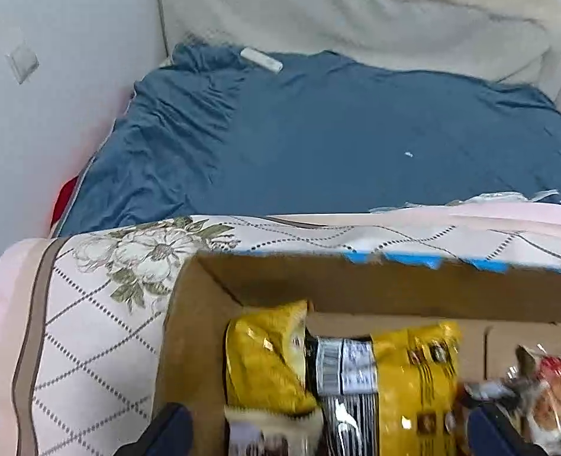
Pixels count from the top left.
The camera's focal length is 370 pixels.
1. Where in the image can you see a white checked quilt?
x=90, y=338
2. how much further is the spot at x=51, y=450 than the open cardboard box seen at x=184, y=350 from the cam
4 centimetres
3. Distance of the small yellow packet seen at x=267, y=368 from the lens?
21 centimetres
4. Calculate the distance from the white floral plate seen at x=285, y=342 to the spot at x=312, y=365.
The camera can't see the white floral plate from here.
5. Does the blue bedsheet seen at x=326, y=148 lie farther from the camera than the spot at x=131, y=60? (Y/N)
N
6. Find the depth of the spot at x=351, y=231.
34 centimetres
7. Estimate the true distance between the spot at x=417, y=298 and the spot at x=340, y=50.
125 centimetres
